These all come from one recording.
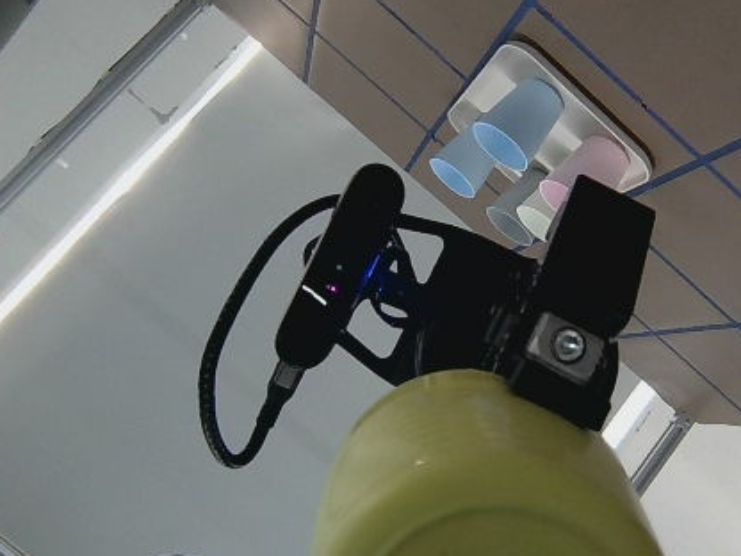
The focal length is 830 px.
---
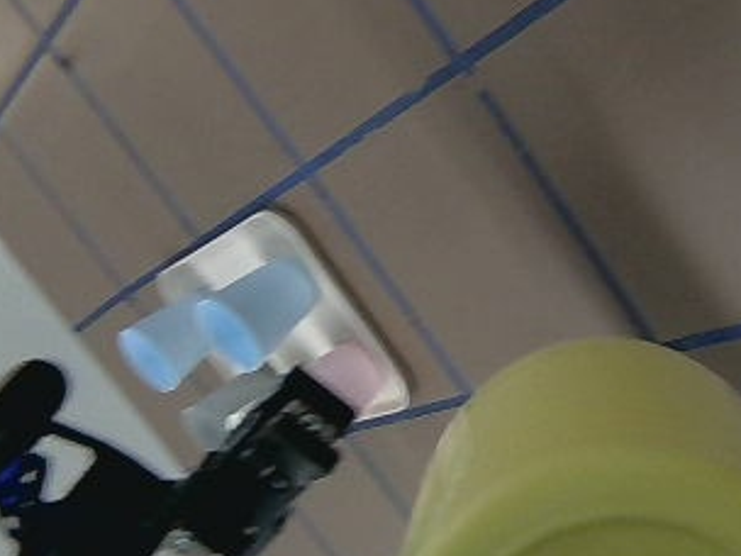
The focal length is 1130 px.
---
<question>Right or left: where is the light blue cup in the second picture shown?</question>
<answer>Left.</answer>
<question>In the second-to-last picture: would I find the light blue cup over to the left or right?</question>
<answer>Right.</answer>
